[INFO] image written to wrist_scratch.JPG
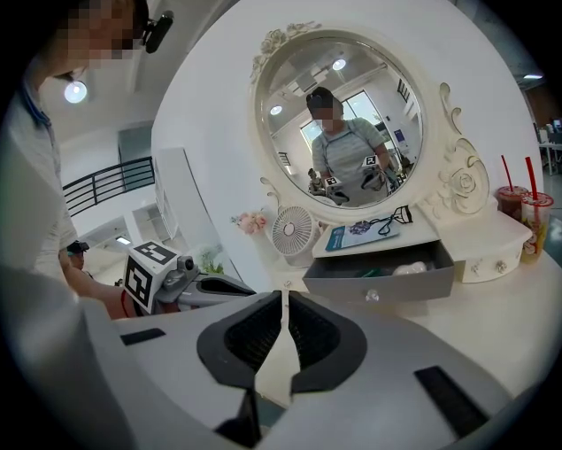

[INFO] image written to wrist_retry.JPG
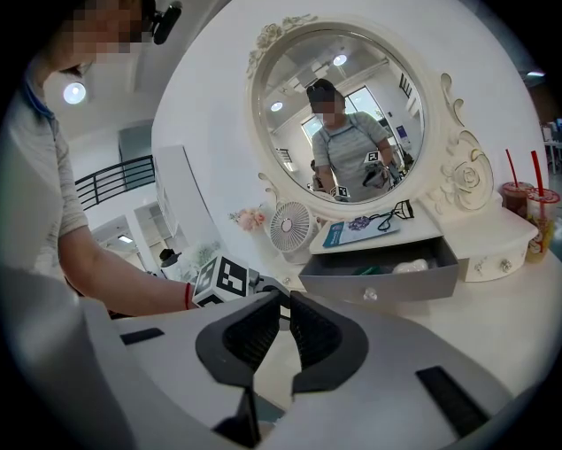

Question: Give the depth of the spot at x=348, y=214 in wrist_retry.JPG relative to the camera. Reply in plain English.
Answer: In camera coordinates, the spot at x=348, y=214 in wrist_retry.JPG has a depth of 33.7 cm.

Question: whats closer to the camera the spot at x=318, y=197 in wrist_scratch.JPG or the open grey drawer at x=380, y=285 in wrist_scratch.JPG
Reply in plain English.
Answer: Comparing how far the spot at x=318, y=197 in wrist_scratch.JPG and the open grey drawer at x=380, y=285 in wrist_scratch.JPG are from the camera, the nearer is the open grey drawer at x=380, y=285 in wrist_scratch.JPG.

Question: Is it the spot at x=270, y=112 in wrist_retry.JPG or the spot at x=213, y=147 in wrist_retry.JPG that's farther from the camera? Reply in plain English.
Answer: Looking at the spot at x=270, y=112 in wrist_retry.JPG and the spot at x=213, y=147 in wrist_retry.JPG, the one further back is the spot at x=213, y=147 in wrist_retry.JPG.

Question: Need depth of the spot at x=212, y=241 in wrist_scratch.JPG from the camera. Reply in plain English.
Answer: Relative to the camera, the spot at x=212, y=241 in wrist_scratch.JPG sits at a depth of 100.6 cm.

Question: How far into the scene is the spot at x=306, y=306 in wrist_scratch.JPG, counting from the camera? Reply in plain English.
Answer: The depth of the spot at x=306, y=306 in wrist_scratch.JPG is 7.8 cm.

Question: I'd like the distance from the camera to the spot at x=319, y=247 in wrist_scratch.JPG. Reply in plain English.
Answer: The photo places the spot at x=319, y=247 in wrist_scratch.JPG at a depth of 29.8 cm.

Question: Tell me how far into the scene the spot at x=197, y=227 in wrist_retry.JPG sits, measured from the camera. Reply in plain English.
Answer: Relative to the camera, the spot at x=197, y=227 in wrist_retry.JPG sits at a depth of 93.6 cm.

